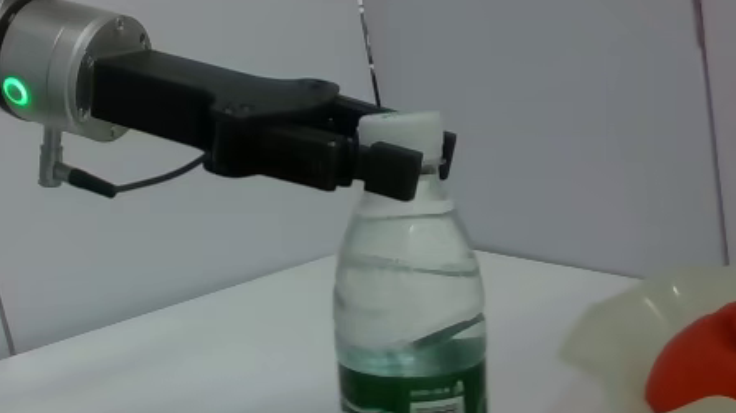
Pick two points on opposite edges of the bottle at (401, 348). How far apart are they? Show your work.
Physical size ≈ 5.8 cm
Endpoints: (338, 352), (484, 344)
Size in the image = sqrt((484 - 338)^2 + (352 - 344)^2) = 146 px
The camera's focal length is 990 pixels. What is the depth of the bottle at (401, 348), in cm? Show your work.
Distance from the camera = focal length * physical size / size in the image = 990 * 5.8 / 146 = 39.3 cm
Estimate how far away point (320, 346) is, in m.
0.731
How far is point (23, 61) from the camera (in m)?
0.416
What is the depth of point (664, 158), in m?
0.683
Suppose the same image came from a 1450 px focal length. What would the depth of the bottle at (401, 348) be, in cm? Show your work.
Distance from the camera = focal length * physical size / size in the image = 1450 * 5.8 / 146 = 57.6 cm
